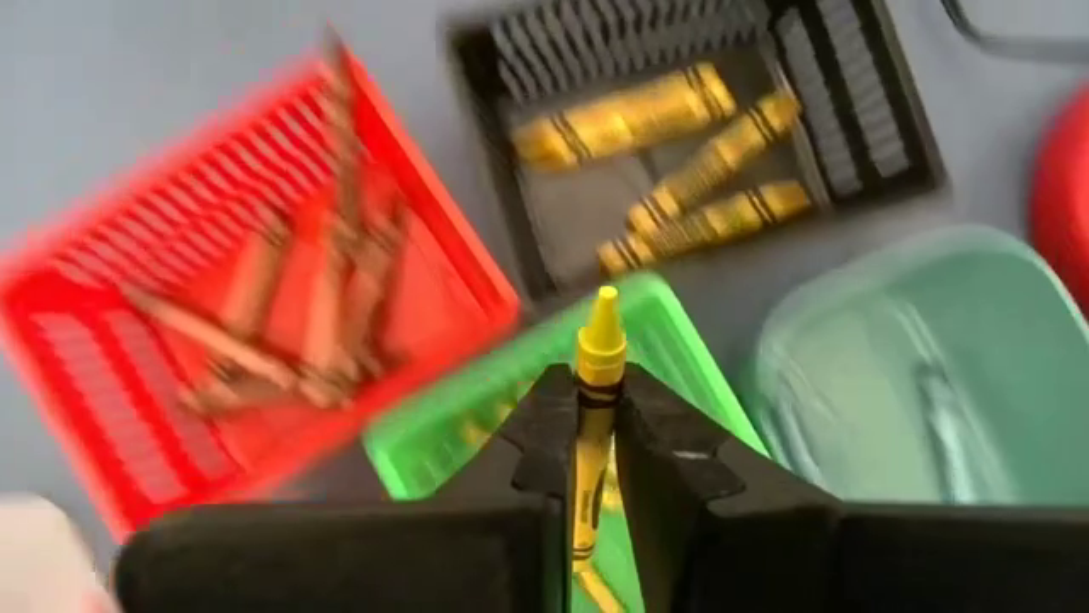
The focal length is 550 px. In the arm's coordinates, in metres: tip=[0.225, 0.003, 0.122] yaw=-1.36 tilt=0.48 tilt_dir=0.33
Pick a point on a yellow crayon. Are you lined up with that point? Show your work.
Yellow crayon: pixel (596, 392)
Spot straight below the gripper: (582, 381)
Error right in the picture ≈ 0.000 m
Error up in the picture ≈ 0.002 m
Picture right, in the arm's axes = (cos(yaw), sin(yaw)) = (cos(-1.36), sin(-1.36)) = (0.209, -0.978)
Picture up, in the arm's axes = (-sin(yaw), cos(yaw)) = (0.978, 0.209)
Move = error right · picture right + error up · picture up = 0.000 · (0.209, -0.978) + 0.002 · (0.978, 0.209) = (0.002, 0.000) m
Target = tip + move = (0.225, 0.003) + (0.002, 0.000) = (0.227, 0.003) m
Distance to move = √(0.002² + 0.000²) = 0.002 m
Lined up (within 0.02 m)? 0.002 < 0.02, so yes
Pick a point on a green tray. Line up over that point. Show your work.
Green tray: pixel (422, 436)
Spot straight below the gripper: (582, 381)
Error right in the picture ≈ -0.057 m
Error up in the picture ≈ -0.019 m
Picture right, in the arm's axes = (cos(yaw), sin(yaw)) = (cos(-1.36), sin(-1.36)) = (0.209, -0.978)
Picture up, in the arm's axes = (-sin(yaw), cos(yaw)) = (0.978, 0.209)
Move = error right · picture right + error up · picture up = -0.057 · (0.209, -0.978) + (-0.019) · (0.978, 0.209) = (-0.030, 0.052) m
Target = tip + move = (0.225, 0.003) + (-0.030, 0.052) = (0.195, 0.055) m
Distance to move = √((-0.030)² + 0.052²) = 0.060 m
Lined up already (within 0.02 m)? 0.060 ≥ 0.02, so no
